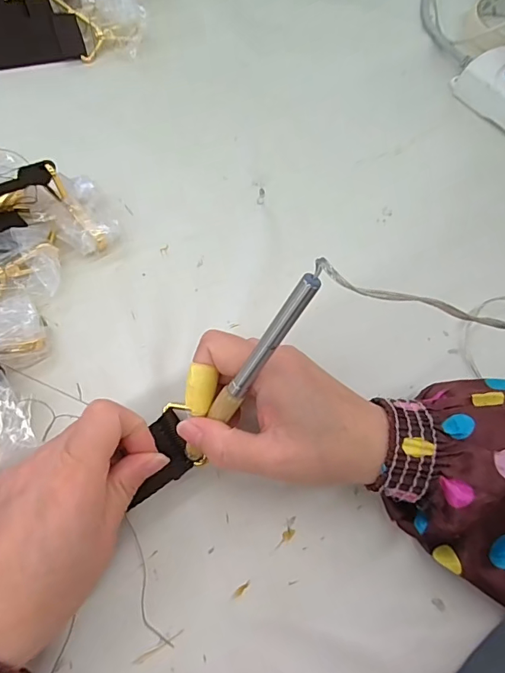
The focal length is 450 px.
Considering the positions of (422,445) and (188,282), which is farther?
(188,282)

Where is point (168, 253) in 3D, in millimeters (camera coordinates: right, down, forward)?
(-62, -62, 337)

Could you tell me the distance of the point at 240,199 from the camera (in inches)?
14.43

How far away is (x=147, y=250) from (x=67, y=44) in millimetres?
230

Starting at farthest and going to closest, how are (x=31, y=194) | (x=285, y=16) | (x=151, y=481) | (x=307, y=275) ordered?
(x=285, y=16) > (x=31, y=194) > (x=151, y=481) > (x=307, y=275)

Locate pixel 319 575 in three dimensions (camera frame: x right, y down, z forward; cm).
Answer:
(3.7, 13.3, 25.1)

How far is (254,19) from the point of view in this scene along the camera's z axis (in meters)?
0.482

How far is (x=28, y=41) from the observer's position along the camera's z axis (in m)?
0.397

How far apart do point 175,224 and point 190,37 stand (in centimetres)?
22.6

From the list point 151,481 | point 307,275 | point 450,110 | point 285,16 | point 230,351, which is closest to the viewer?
point 307,275

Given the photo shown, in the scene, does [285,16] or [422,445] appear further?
[285,16]

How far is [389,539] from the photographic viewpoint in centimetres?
26.3

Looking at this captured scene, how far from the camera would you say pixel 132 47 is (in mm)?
416

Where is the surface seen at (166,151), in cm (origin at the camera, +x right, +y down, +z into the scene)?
(-7.3, -15.9, 38.7)

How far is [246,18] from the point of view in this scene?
0.479 m

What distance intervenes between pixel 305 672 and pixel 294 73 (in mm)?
502

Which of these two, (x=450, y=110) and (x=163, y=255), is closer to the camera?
(x=163, y=255)

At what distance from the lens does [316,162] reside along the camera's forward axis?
15.55 inches

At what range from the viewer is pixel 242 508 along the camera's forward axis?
10.37 inches

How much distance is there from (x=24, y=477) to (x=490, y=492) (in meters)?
0.218

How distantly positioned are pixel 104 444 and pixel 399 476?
148 millimetres

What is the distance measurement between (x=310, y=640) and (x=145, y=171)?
1.134 feet

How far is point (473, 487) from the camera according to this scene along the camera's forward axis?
22.0cm
